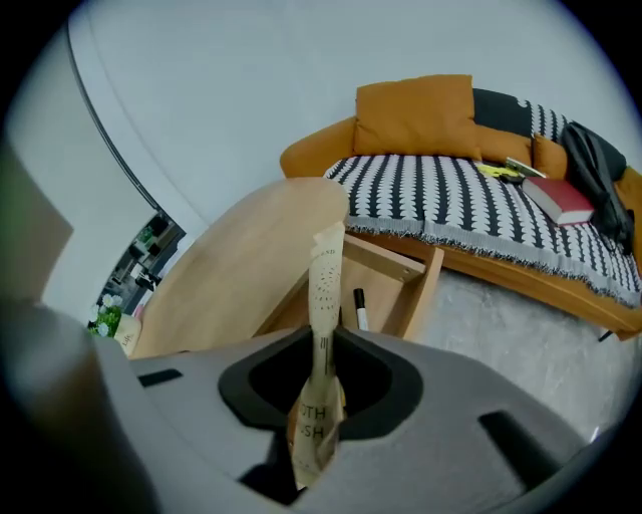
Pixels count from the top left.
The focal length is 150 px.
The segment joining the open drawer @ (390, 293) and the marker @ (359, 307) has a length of 0.067 m.
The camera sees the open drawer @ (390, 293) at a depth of 0.267 m.
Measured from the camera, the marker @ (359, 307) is 0.256 m away.
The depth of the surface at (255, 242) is 0.303 m.
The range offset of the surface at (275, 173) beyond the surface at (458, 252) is 0.420 m.
